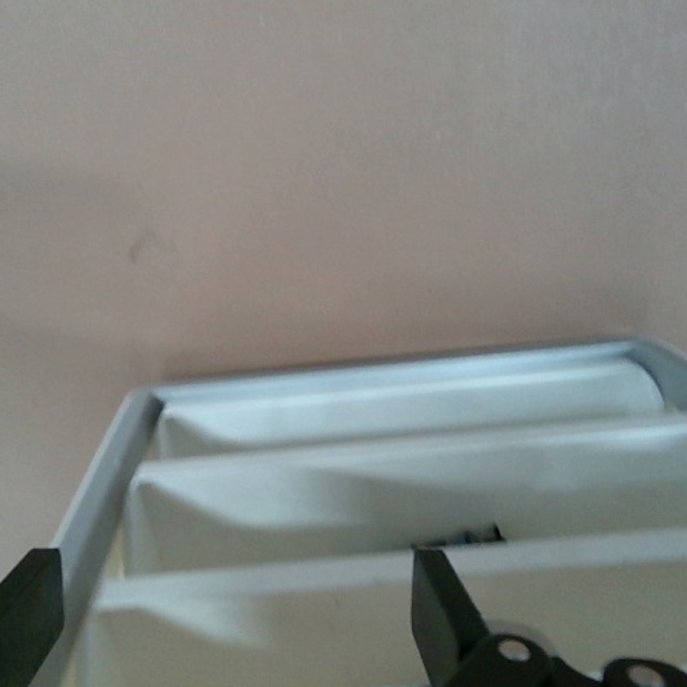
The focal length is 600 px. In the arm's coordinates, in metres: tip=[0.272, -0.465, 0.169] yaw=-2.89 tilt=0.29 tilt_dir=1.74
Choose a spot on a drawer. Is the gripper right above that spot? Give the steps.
Drawer: pixel (424, 498)
Where the gripper would land: (263, 352)
Error right in the picture ≈ 0.074 m
Error up in the picture ≈ -0.039 m
Picture right, in the arm's axes = (cos(yaw), sin(yaw)) = (cos(-2.89), sin(-2.89)) = (-0.969, -0.249)
Picture up, in the arm's axes = (-sin(yaw), cos(yaw)) = (0.249, -0.969)
Move = error right × picture right + error up × picture up = 0.074 × (-0.969, -0.249) + (-0.039) × (0.249, -0.969) = (-0.081, 0.019) m
Target = tip + move = (0.272, -0.465) + (-0.081, 0.019) = (0.191, -0.446) m
Length of the move = √((-0.081)² + 0.019²) = 0.083 m
Lined up (within 0.02 m)? 0.083 ≥ 0.02, so no
